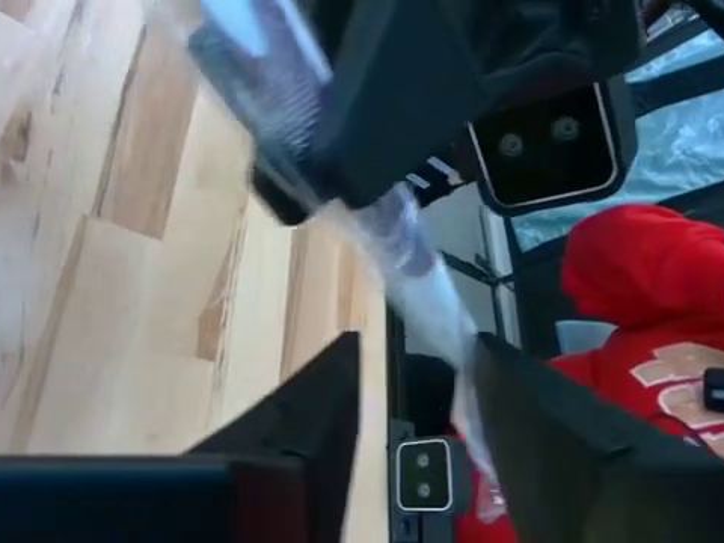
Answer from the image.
[INFO] the spot at pixel (380, 340) vs the spot at pixel (617, 160) farther: the spot at pixel (380, 340)
[INFO] distance to the spot at pixel (442, 180) minus distance to the spot at pixel (297, 142): 623 mm
[INFO] direct distance the spot at pixel (380, 340)–the spot at pixel (136, 306): 186 mm
[INFO] camera-to-spot at pixel (121, 319) distance: 258 mm
[INFO] the spot at pixel (136, 306) z distance from camera: 266 mm
[INFO] the spot at pixel (101, 343) camera distance: 248 mm
[INFO] estimated 3D distance, the spot at pixel (617, 160) to the spot at pixel (121, 319): 241 mm
